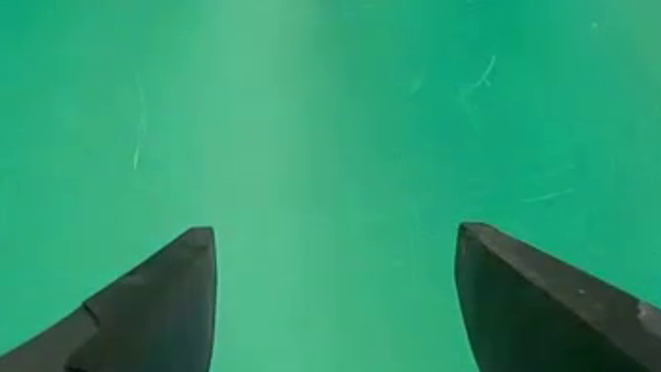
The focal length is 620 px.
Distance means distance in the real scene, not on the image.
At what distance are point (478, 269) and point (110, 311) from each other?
0.181 feet

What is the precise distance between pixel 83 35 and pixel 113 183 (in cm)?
9.0

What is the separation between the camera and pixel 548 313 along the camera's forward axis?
79 mm

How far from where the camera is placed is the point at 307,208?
0.347m

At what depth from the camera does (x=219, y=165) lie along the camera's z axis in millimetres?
341

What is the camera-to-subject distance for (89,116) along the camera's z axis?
0.329m

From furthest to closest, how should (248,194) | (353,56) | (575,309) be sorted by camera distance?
(353,56) → (248,194) → (575,309)

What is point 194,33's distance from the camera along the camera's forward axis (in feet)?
1.181

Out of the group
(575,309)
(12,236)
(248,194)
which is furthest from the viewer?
(248,194)

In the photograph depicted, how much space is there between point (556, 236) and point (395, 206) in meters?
0.100

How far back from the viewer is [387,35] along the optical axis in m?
0.396

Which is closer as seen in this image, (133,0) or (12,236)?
(12,236)

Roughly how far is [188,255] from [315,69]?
29.6cm

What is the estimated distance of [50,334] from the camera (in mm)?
67

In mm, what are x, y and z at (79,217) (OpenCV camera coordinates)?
(-130, 16, 312)

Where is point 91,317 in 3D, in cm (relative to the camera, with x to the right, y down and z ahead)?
(-2.8, 1.5, 7.1)

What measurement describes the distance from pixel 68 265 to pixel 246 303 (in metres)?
0.092

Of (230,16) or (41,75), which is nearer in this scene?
(41,75)

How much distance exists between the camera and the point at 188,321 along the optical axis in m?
0.086

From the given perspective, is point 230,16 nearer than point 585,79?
Yes

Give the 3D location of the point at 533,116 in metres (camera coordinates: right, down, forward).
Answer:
(0.126, -0.045, 0.407)

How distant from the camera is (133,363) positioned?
0.065 metres

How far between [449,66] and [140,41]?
192 millimetres
